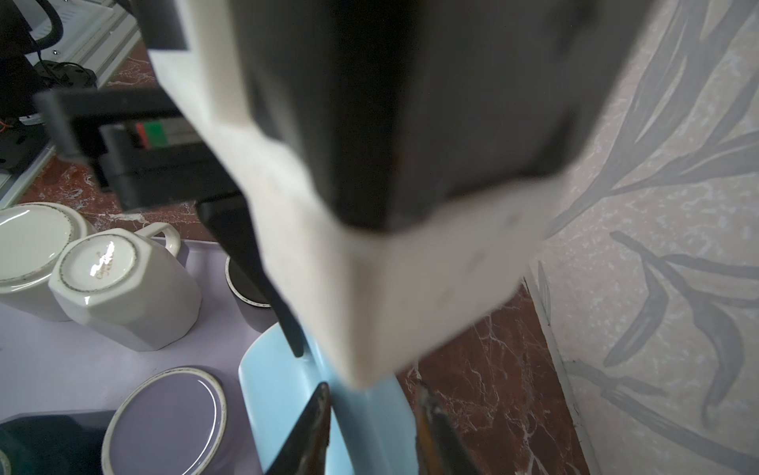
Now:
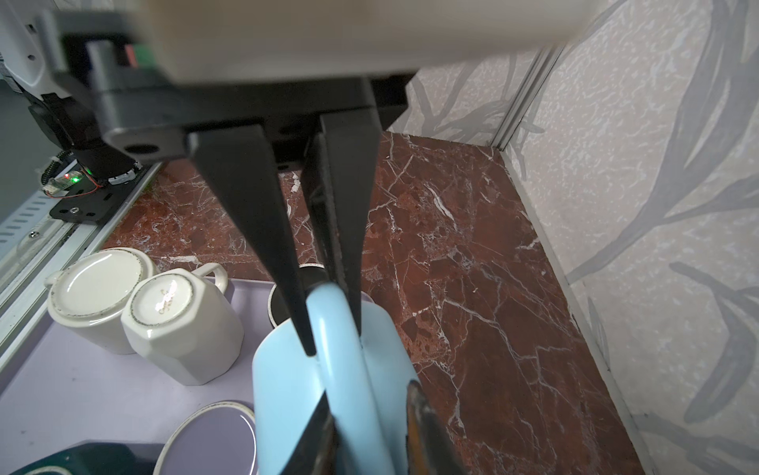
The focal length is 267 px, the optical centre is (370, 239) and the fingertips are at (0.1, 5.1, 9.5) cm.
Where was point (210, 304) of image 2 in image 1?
[159, 267]
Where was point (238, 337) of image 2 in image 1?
[194, 301]
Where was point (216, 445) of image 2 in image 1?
[174, 410]
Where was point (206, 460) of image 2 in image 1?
[162, 425]
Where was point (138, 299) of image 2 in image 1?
[69, 262]
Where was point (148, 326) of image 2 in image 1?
[84, 293]
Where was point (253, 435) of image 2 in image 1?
[214, 400]
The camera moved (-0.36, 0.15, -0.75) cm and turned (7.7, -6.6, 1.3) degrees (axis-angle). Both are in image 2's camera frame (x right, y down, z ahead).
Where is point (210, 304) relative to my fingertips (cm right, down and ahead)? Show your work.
Match in image 1: (159, 267)
Lens distortion: small
With the camera's turn undone = (159, 267) rotated by (-7.7, 6.6, -1.3) degrees = (202, 305)
Shift in x = 202 - 210 = -8 px, too small to triangulate
Depth: about 24.6 cm
Right of the camera: about -14.8 cm
Down from the camera: about 5.6 cm
From the fingertips = (right, down, depth) - fingertips = (-14.8, 5.6, 24.6) - (0.1, 5.1, 9.5) = (-14.9, 0.5, 15.1) cm
Would closing now pinch that exact spot? no
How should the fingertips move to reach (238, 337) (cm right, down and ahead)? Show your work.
Match in image 1: (194, 301)
Lens distortion: small
With the camera's turn undone = (194, 301) rotated by (-7.7, 6.6, -1.3) degrees = (231, 338)
Shift in x = 231 - 238 = -7 px, too small to triangulate
Depth: about 30.6 cm
Right of the camera: about -15.2 cm
Down from the camera: about 10.5 cm
From the fingertips = (right, down, depth) - fingertips = (-15.2, 10.5, 30.6) - (0.1, 5.1, 9.5) = (-15.3, 5.4, 21.1) cm
Would closing now pinch that exact spot? no
